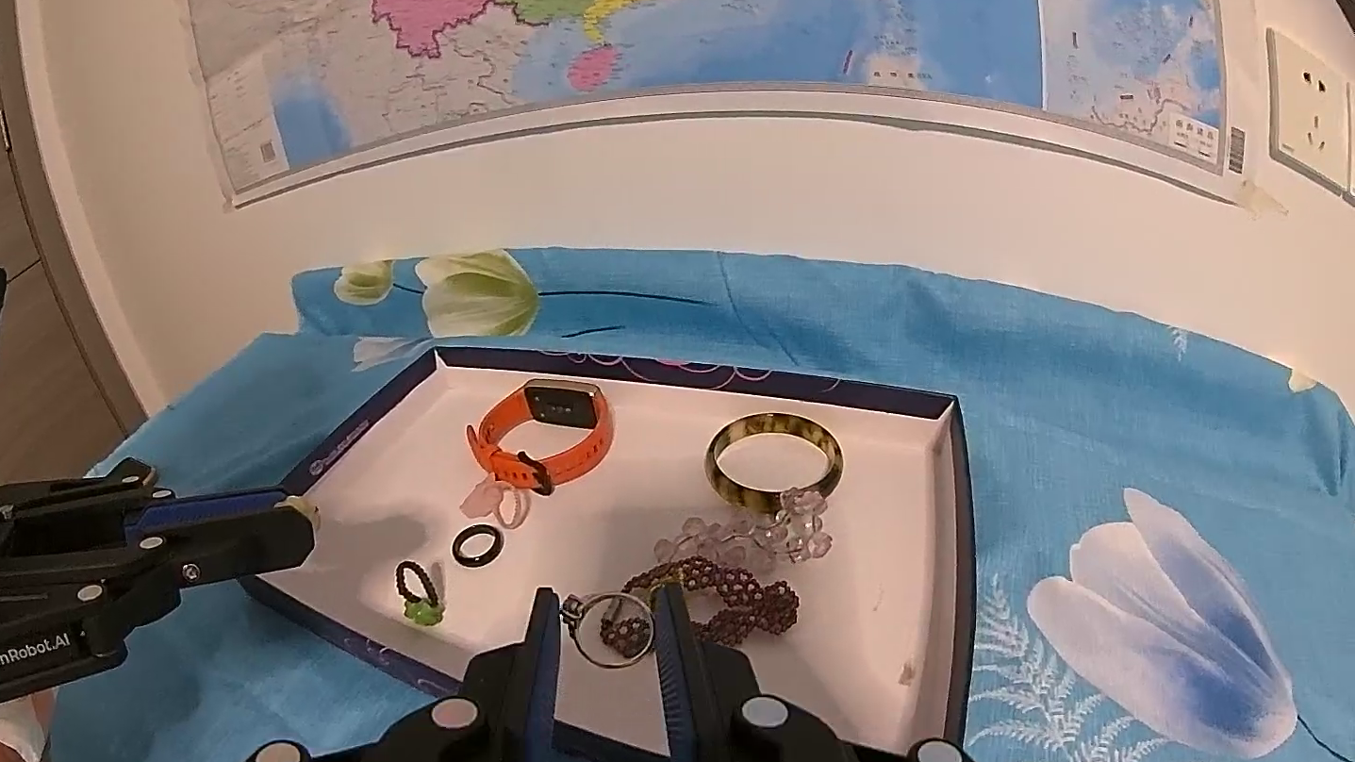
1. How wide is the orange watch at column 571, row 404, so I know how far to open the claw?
Approximately 6.6 centimeters
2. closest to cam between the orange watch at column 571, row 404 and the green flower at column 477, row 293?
The orange watch
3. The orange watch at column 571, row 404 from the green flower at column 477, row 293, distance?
Approximately 20.2 centimeters
